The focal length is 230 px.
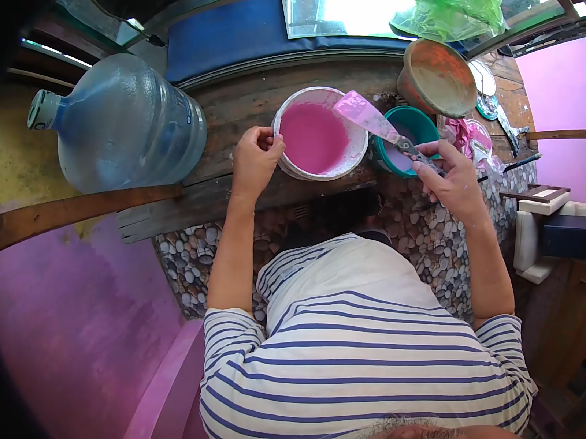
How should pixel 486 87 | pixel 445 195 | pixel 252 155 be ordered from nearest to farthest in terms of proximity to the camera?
1. pixel 445 195
2. pixel 252 155
3. pixel 486 87

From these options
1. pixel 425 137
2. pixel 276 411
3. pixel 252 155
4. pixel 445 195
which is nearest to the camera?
pixel 276 411

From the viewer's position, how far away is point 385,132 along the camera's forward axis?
0.292 meters

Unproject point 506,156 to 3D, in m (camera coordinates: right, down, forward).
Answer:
(0.868, -0.268, 0.581)

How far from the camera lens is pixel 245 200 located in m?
0.337

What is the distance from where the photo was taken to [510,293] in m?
0.235

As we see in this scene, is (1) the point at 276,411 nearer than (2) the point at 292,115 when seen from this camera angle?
Yes

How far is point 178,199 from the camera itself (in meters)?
0.611

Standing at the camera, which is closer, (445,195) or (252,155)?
(445,195)

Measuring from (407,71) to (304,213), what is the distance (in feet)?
3.127

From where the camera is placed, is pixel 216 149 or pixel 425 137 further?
pixel 216 149

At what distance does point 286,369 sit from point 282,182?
483 mm

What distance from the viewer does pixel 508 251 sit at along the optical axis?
4.619ft

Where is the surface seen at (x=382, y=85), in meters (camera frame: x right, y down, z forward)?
(0.260, -0.412, 0.555)

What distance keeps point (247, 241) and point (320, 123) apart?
351mm

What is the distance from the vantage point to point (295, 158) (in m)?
0.587

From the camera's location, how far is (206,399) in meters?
0.188

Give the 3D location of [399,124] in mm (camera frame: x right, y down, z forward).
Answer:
(269, -246, 494)

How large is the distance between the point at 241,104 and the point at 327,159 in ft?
0.972

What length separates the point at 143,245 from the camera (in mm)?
1375

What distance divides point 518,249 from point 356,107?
184.4cm

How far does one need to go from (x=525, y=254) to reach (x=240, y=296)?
6.403 ft

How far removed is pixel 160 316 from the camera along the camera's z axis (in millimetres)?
1268
